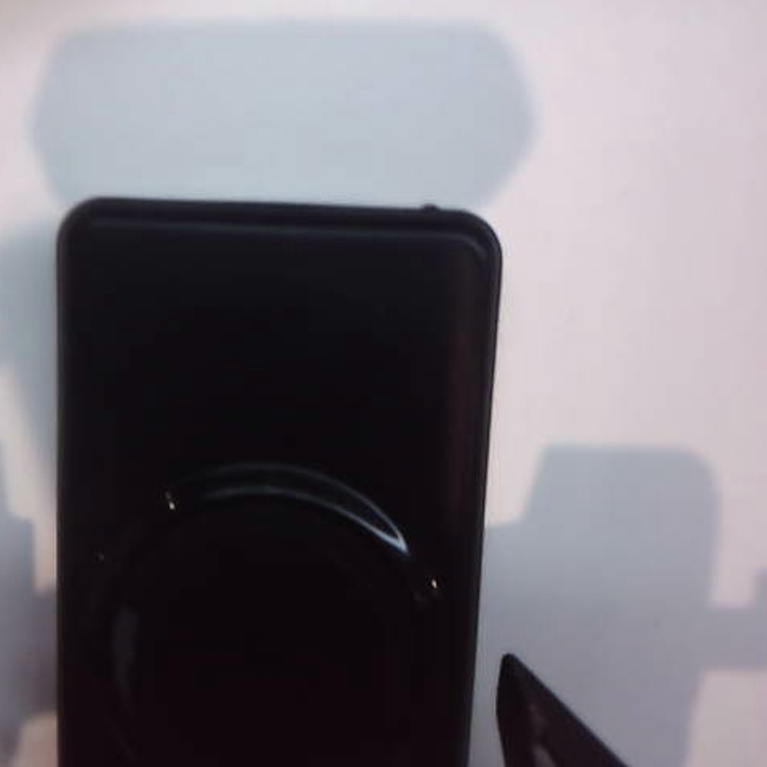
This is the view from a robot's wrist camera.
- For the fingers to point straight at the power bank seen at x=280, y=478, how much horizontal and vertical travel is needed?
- right: 0.009 m, up: 0.008 m
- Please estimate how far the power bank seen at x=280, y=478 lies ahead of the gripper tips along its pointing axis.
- 0.028 m
